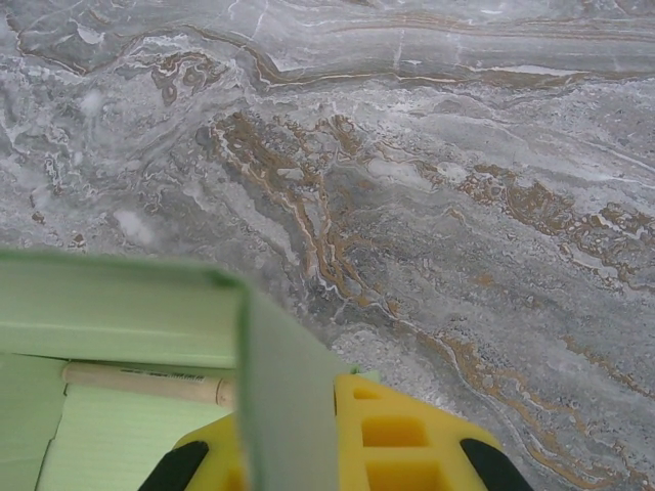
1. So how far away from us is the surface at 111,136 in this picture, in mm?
It's roughly 263mm from the lens.
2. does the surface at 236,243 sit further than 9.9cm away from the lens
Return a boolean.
True
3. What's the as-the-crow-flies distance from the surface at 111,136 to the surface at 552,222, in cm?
It's about 27.5cm.
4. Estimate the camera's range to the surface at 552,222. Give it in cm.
Close to 21.2cm.
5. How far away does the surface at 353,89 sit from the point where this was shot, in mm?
Approximately 260mm.
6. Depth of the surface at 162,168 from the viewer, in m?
It's about 0.249m away.
